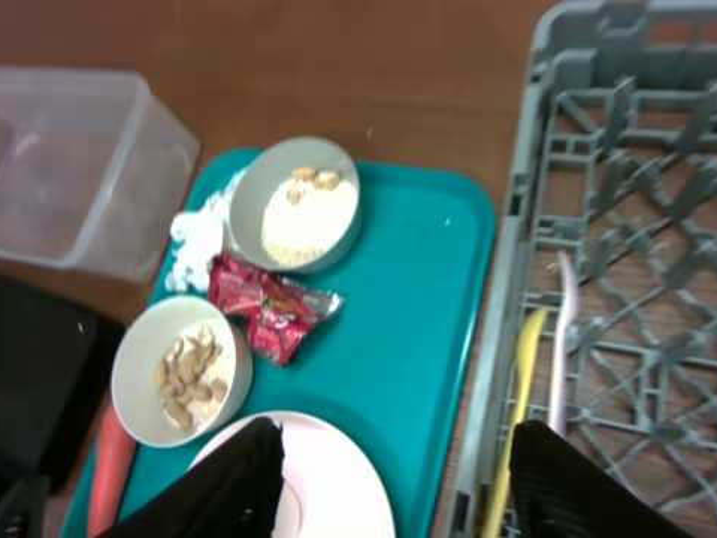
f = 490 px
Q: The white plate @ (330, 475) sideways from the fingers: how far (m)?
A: left 0.049
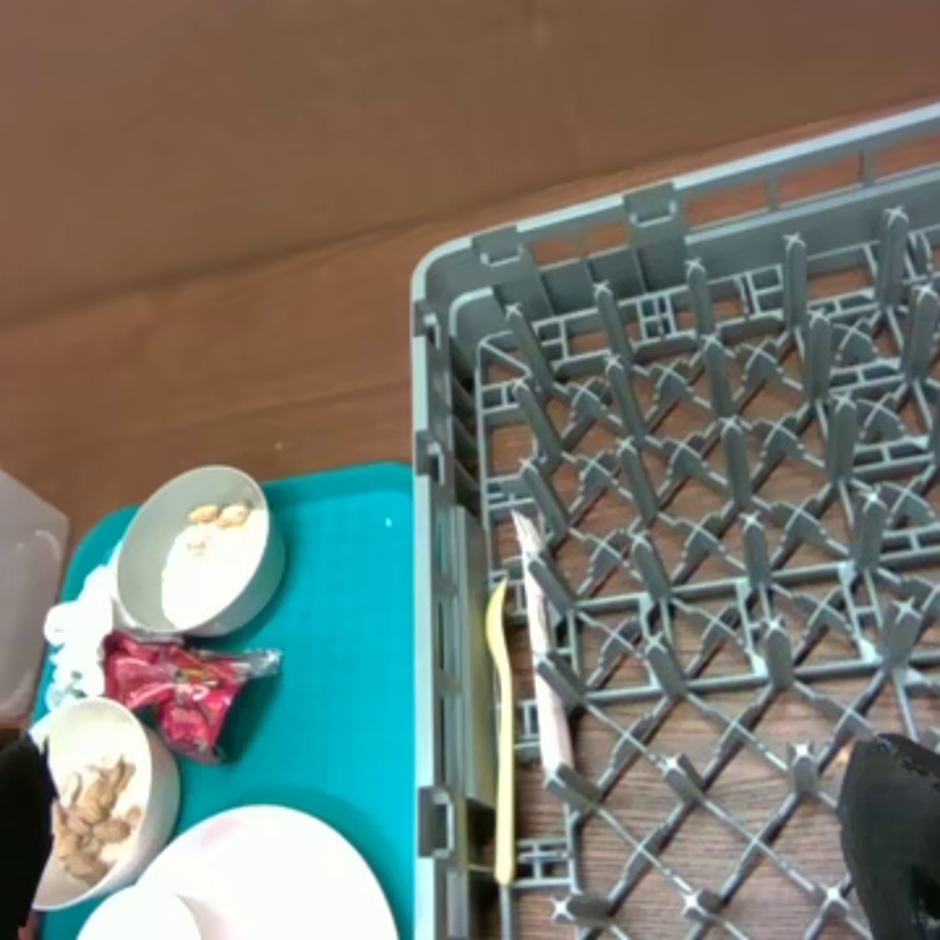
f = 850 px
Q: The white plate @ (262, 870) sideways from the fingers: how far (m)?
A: left 0.105
